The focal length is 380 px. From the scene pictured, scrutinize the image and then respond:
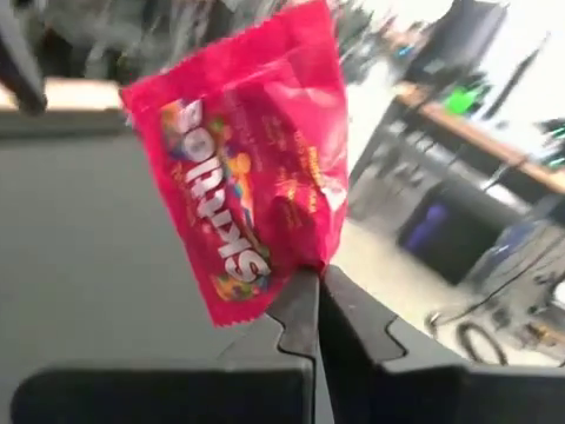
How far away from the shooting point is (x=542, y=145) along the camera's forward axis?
101.58 inches

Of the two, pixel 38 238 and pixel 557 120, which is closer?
pixel 38 238

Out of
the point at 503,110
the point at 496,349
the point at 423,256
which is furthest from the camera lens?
the point at 503,110

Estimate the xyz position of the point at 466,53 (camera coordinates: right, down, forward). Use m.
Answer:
(1.470, -1.263, 3.016)

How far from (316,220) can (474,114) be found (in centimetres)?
292.5

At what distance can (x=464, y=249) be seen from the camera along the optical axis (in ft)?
7.53

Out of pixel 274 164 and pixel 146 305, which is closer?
pixel 274 164

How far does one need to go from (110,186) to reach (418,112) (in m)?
2.52

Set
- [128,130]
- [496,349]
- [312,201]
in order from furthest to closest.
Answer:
[496,349], [128,130], [312,201]

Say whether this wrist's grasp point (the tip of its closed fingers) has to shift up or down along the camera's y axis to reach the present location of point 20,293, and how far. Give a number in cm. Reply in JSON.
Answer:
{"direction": "down", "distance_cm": 6.2}

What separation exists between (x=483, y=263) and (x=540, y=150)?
0.91 metres

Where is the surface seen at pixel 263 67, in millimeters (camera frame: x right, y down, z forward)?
(-6, -41, 109)

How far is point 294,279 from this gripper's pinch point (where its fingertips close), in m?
0.02

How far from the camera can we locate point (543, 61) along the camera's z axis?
8.977 feet

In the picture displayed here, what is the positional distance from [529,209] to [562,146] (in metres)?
0.55

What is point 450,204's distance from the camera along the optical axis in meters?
2.29

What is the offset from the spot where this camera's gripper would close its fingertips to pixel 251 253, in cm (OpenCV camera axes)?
(-2.1, -0.6, 1.0)

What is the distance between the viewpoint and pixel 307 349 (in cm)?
6.2

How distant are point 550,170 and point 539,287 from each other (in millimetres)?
1050

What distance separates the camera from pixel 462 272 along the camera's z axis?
7.664ft

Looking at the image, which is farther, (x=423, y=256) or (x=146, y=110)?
(x=423, y=256)

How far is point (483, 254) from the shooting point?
2239 mm

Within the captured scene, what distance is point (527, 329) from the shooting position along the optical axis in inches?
90.90

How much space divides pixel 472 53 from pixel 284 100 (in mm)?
3472

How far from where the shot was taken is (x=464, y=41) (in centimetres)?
300.5

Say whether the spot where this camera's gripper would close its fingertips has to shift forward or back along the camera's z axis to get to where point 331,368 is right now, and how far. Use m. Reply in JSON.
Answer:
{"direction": "back", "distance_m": 0.023}

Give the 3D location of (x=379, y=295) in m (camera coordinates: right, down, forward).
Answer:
(0.521, 0.445, 2.037)
